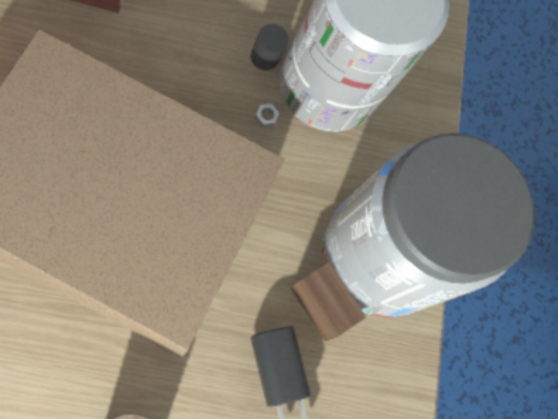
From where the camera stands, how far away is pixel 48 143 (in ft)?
1.46

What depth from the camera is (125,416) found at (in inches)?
16.68

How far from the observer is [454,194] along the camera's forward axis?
1.305ft

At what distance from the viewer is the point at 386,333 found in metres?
0.50

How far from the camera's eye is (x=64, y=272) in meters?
0.43

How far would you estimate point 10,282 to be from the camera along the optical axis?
18.31 inches

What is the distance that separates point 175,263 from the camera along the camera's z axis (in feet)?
1.45

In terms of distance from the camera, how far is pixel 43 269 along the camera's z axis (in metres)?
0.43

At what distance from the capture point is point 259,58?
516mm
